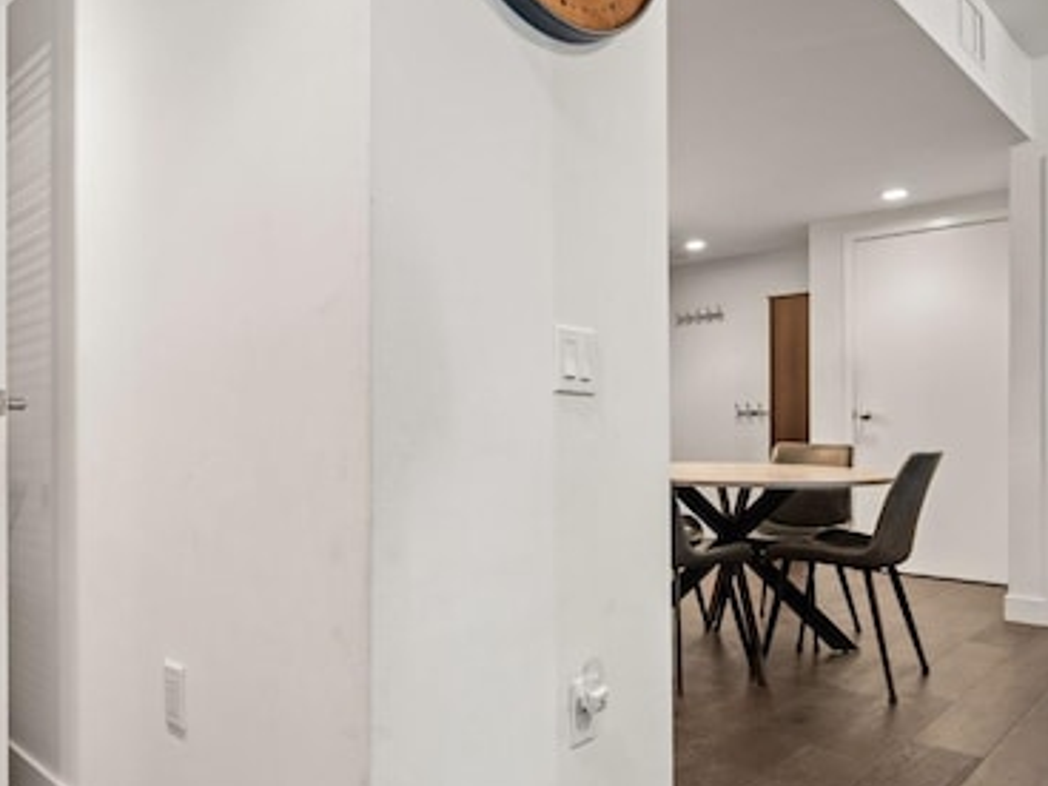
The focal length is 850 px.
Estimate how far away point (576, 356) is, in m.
1.46
